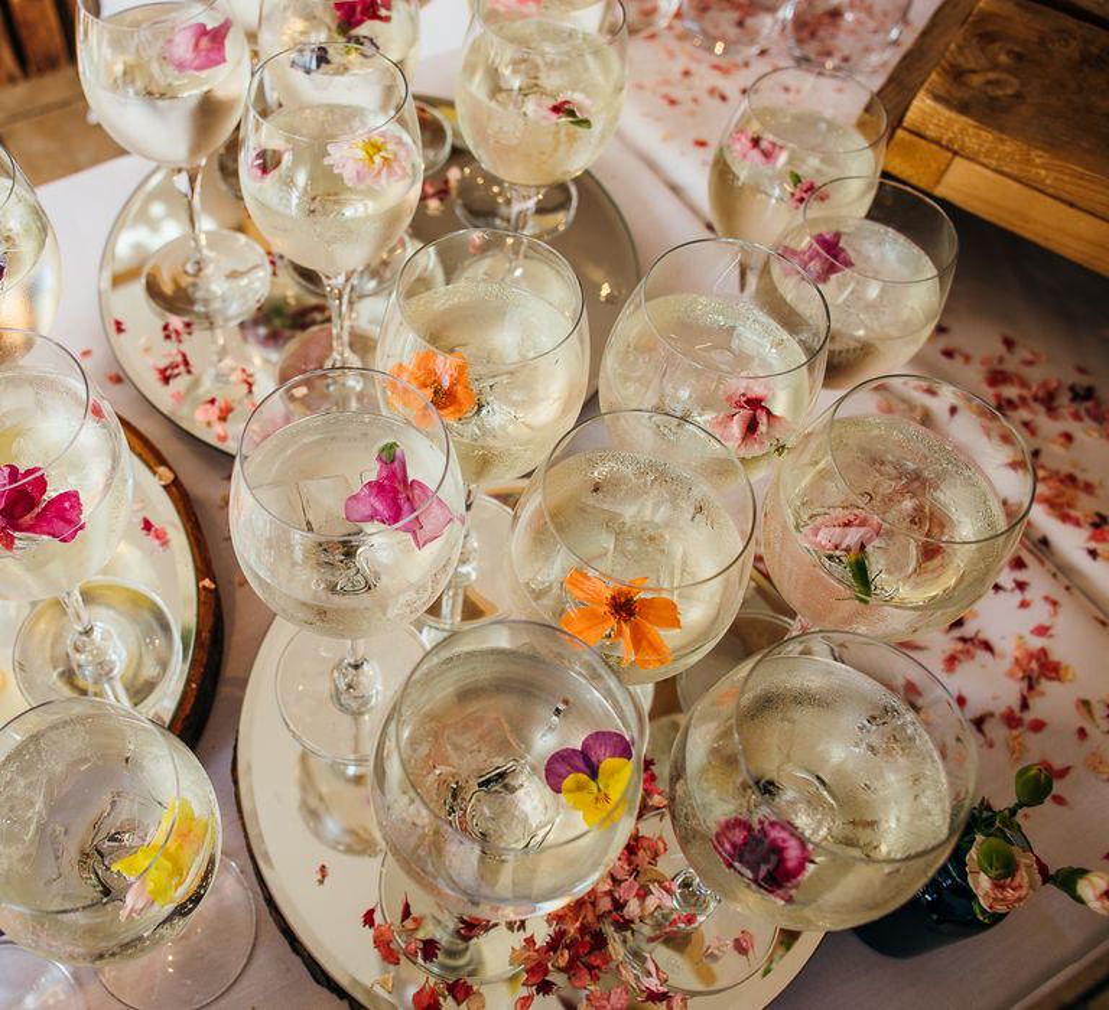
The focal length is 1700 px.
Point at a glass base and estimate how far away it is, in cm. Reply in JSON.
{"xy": [702, 942], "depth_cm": 76.3}
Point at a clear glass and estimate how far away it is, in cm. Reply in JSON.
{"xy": [490, 374], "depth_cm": 74.7}
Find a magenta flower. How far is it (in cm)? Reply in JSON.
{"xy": [400, 499], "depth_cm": 71.0}
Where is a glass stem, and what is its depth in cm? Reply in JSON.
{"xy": [461, 569], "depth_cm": 88.7}
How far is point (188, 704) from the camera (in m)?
0.793
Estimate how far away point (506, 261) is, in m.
0.806
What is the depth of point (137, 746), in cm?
69.9
